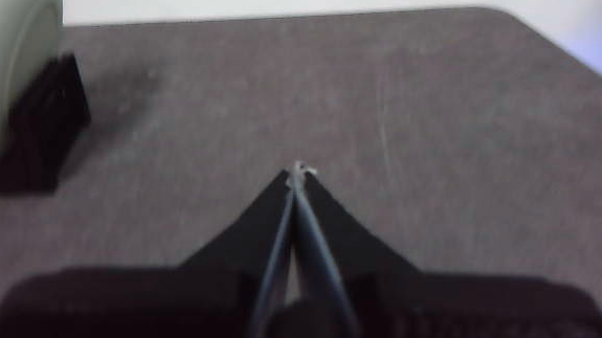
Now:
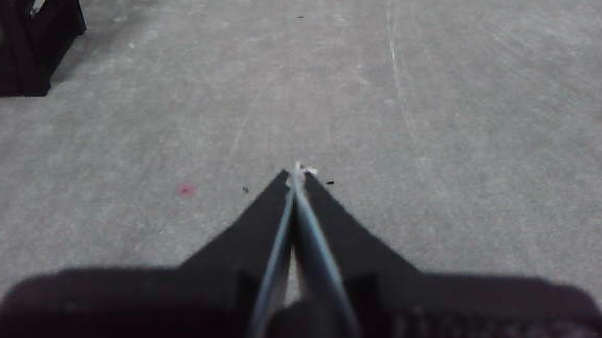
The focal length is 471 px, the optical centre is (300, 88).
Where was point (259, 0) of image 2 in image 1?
[255, 84]
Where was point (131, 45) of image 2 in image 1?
[134, 136]
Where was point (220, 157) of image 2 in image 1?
hidden
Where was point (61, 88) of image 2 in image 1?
[68, 185]
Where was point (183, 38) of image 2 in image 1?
[184, 127]
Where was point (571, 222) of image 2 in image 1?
hidden
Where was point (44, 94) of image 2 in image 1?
[52, 192]
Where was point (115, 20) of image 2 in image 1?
[119, 109]
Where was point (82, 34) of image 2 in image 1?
[87, 126]
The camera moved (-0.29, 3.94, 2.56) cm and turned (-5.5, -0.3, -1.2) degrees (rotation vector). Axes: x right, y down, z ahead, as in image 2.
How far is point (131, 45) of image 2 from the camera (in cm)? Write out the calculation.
Match in image 1: (134, 136)
Lens distortion: small
Corrected for the turn = (134, 136) rotated by (5.5, 0.3, 1.2) degrees = (137, 87)
Parallax in y = 87 - 45 = 42 px
Pixels from centre = 87 - 88 = -1 px
Depth = (focal length * move down - pixels from centre * move ahead) / parallax = (471 * 3.94 - (-1) * 2.56) / 42 = (1855.74 - (-2.56)) / 42 = 1858.3 / 42 = 44.2 cm
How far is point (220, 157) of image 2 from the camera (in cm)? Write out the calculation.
Match in image 1: hidden, so can't triangulate
Depth ≈ 31.5 cm
